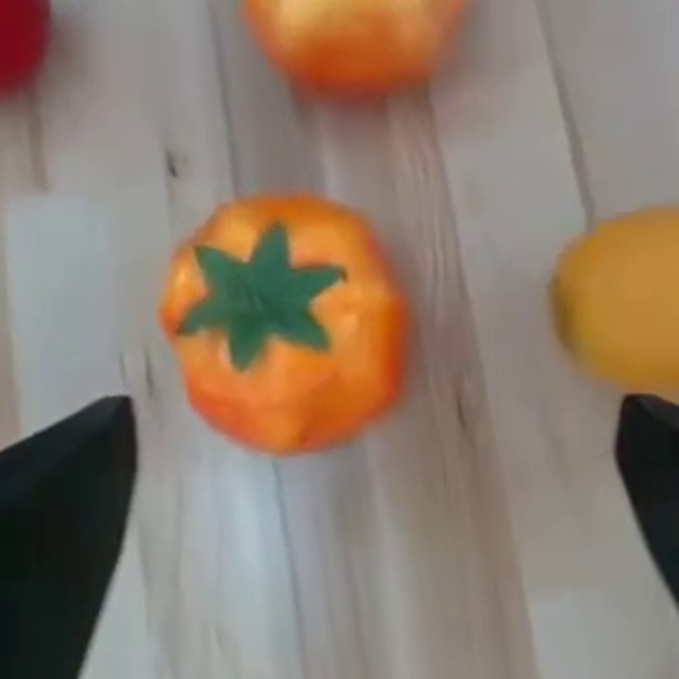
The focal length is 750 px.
Input: What does the orange tomato near (x=284, y=309) measure across (millimetres)? No need to be exact. Write numbers in words.
Output: Sixty-six millimetres
Input: What distance separates the orange tomato near (x=284, y=309) from the camera (millimetres)? No need to be exact. Write numbers in words.
Output: Two hundred twelve millimetres
